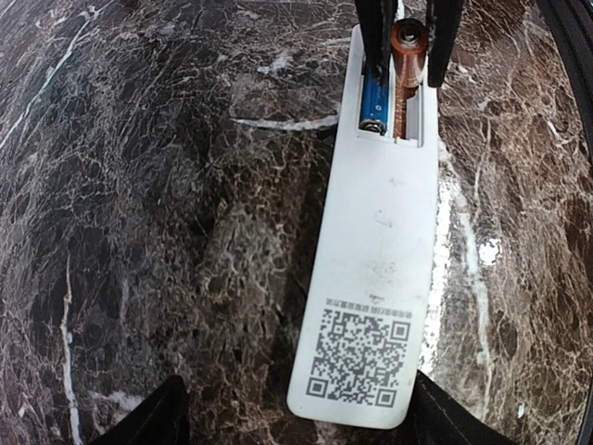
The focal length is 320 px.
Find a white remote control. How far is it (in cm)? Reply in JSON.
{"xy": [353, 377], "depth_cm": 7.8}
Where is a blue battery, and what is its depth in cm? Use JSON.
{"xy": [375, 95], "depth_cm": 10.1}
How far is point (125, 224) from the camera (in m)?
0.121
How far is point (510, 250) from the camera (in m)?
0.105
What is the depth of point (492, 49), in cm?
13.4
